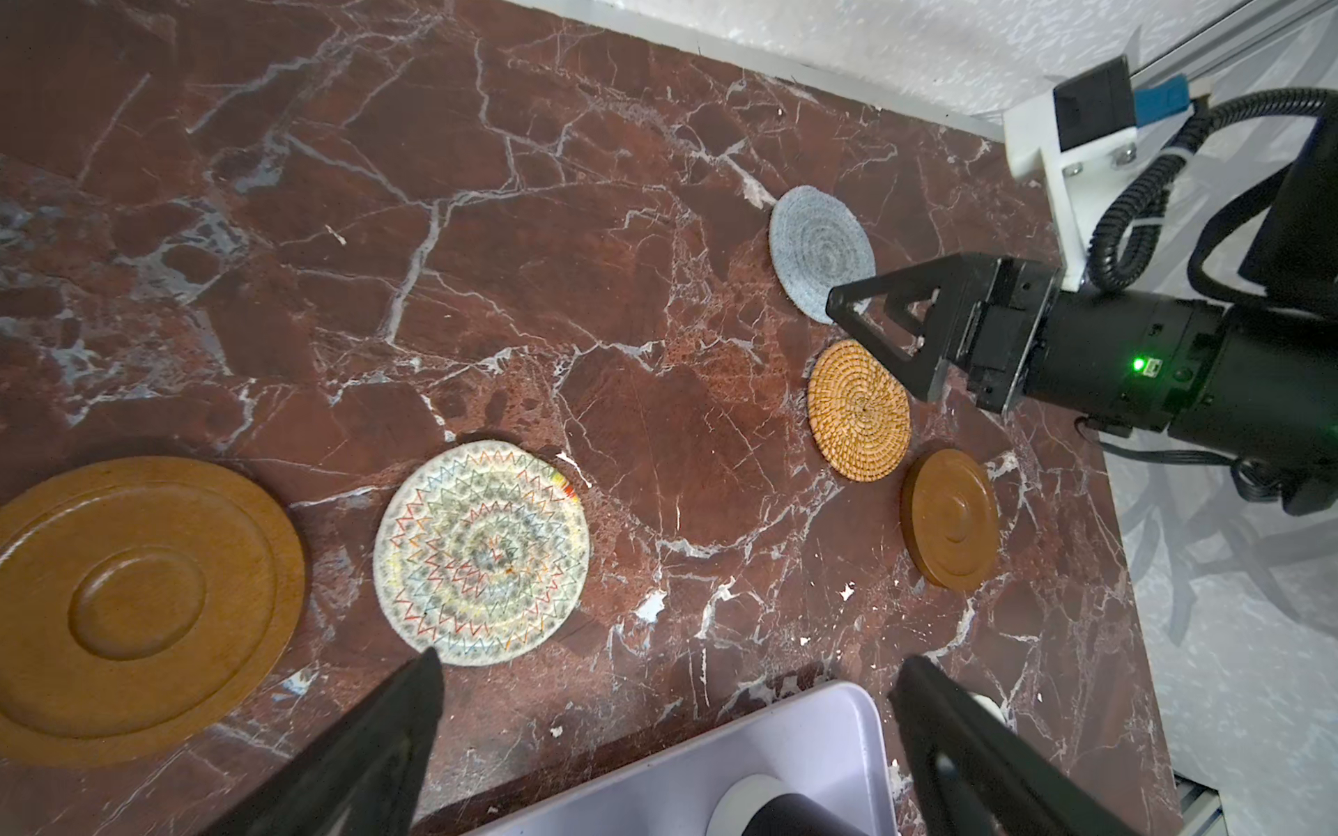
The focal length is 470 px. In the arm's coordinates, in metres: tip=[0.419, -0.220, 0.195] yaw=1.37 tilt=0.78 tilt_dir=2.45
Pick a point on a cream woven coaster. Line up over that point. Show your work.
Cream woven coaster: pixel (482, 553)
Where the gripper would land: (522, 584)
Offset right in the picture ≈ -0.022 m
Offset up in the picture ≈ 0.016 m
Picture right, in the arm's axes = (cos(yaw), sin(yaw)) = (cos(1.37), sin(1.37)) = (0.199, 0.980)
Picture up, in the arm's axes = (-sin(yaw), cos(yaw)) = (-0.980, 0.199)
Move = offset right × picture right + offset up × picture up = -0.022 × (0.199, 0.980) + 0.016 × (-0.980, 0.199) = (-0.020, -0.018) m
Goal = tip + move = (0.419, -0.220) + (-0.020, -0.018) = (0.399, -0.238) m
Length of the move = √((-0.020)² + (-0.018)²) = 0.027 m
Lined up before the move (within 0.02 m)? 0.027 ≥ 0.02, so no
